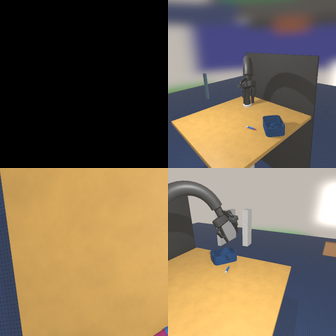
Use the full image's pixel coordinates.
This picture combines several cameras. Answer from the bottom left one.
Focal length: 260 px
### camera to the point at (x=14, y=332) distance pls
I need it in m. A rough figure will do.
1.4 m.

### camera to the point at (x=13, y=327) distance pls
I need it in m. A rough figure will do.
1.5 m.

### camera to the point at (x=26, y=320) distance pls
I need it in m. A rough figure will do.
0.4 m.

### camera to the point at (x=10, y=260) distance pls
I need it in m. A rough figure will do.
1.5 m.

### Estimate how far the point at (x=10, y=260) lies from the point at (x=14, y=332) in the physical scene. I need it in m. A rough figure will do.
0.4 m.

